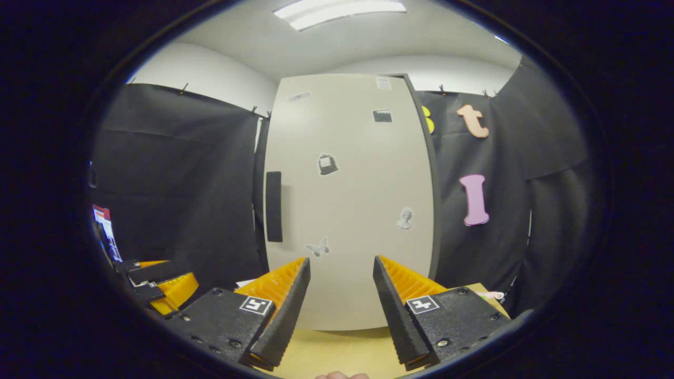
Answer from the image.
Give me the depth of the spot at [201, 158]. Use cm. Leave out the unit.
56.2
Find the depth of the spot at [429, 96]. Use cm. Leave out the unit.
77.7
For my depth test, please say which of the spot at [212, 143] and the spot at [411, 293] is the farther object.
spot at [212, 143]
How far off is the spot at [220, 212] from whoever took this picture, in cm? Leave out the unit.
60.7
